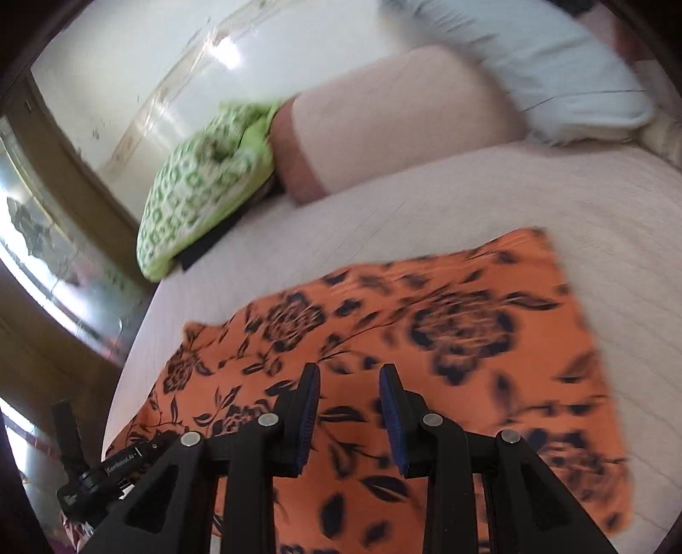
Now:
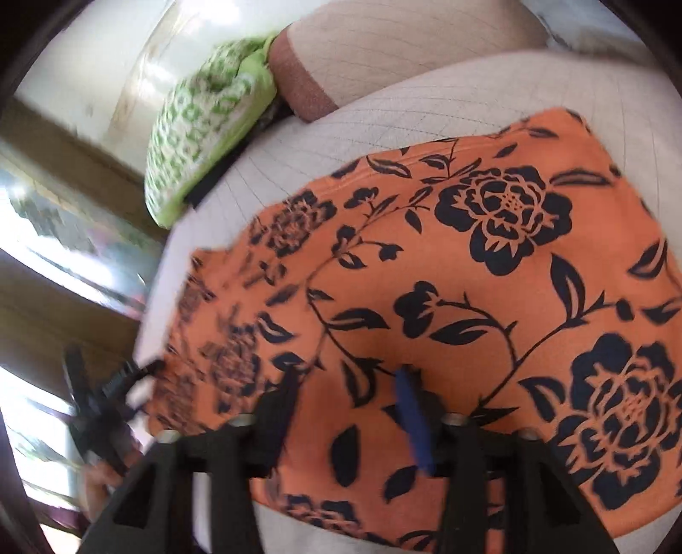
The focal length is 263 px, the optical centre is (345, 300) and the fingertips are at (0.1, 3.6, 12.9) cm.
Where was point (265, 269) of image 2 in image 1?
[262, 359]
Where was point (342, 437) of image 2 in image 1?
[329, 501]
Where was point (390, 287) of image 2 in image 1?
[370, 391]
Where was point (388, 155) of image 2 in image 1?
[374, 269]
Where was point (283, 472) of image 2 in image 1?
[279, 527]
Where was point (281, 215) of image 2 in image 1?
[276, 309]
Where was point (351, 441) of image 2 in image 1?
[337, 505]
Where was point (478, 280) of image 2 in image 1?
[437, 388]
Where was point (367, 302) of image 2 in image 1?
[351, 401]
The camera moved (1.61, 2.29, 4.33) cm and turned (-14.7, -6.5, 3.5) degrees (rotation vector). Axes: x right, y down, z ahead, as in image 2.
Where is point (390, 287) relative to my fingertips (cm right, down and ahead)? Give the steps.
Match in image 1: (370, 391)
Lens distortion: too large to triangulate
Estimated depth ≈ 13.9 cm
Right of the camera = (x − centre x) × depth ÷ focal length = (390 − 345) × 13.9 ÷ 263 = 2.4 cm
Down from the camera = (y − centre y) × depth ÷ focal length = (287 − 300) × 13.9 ÷ 263 = -0.7 cm
Offset = (right, down, depth) − fingertips = (2.4, -0.7, 13.9) − (0.1, 3.6, 12.9) = (2.3, -4.3, 1.0) cm
Between the fingers? no
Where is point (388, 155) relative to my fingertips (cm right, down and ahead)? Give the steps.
Match in image 1: (374, 269)
Lens distortion: too large to triangulate
Estimated depth ≈ 19.2 cm
Right of the camera ≈ 3.6 cm
Down from the camera ≈ -12.0 cm
Offset = (right, down, depth) − fingertips = (3.6, -12.0, 19.2) − (0.1, 3.6, 12.9) = (3.5, -15.6, 6.3) cm
Between the fingers? no
